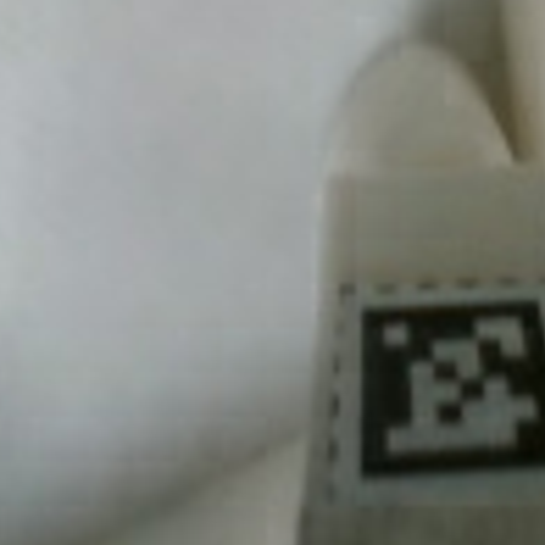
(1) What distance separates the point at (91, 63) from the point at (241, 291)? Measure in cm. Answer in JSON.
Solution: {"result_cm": 3.3}
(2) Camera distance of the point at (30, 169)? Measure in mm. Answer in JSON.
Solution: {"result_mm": 155}
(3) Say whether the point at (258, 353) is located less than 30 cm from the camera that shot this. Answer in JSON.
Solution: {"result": true}
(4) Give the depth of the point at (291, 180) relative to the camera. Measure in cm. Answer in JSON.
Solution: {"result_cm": 15.5}
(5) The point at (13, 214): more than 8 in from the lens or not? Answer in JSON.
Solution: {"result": false}
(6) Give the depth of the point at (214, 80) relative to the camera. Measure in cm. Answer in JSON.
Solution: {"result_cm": 15.1}
